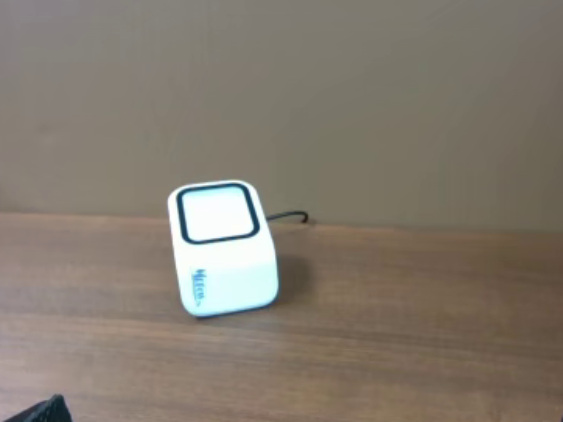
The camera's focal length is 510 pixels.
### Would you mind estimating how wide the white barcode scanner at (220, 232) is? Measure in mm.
It measures about 86 mm.

